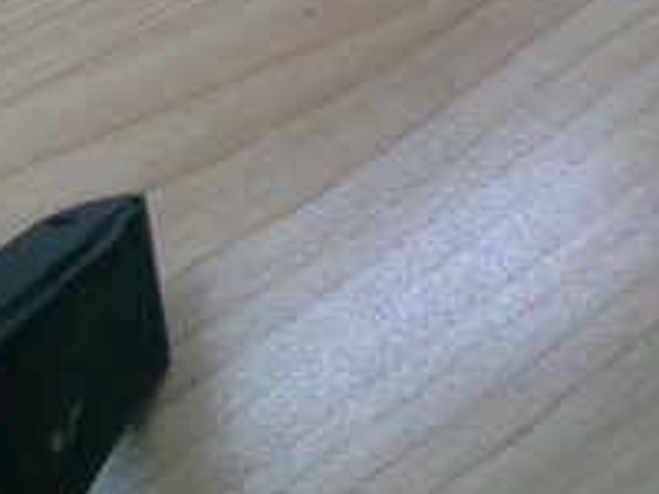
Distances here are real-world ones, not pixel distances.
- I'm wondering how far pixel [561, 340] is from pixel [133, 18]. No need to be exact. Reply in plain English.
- The actual distance between pixel [133, 18] and pixel [561, 340] is close to 0.09 meters.
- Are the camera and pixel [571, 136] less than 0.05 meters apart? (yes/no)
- no
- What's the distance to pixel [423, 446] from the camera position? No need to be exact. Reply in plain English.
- From where the picture was taken, pixel [423, 446] is about 0.09 meters away.
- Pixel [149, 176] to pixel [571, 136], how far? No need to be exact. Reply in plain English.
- The Euclidean distance from pixel [149, 176] to pixel [571, 136] measures 0.07 meters.
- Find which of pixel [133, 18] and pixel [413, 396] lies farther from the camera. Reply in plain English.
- Comparing how far pixel [133, 18] and pixel [413, 396] are from the camera, the farther is pixel [133, 18].
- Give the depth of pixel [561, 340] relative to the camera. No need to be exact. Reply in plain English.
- Relative to the camera, pixel [561, 340] sits at a depth of 0.10 meters.
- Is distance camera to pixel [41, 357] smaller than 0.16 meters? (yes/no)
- yes
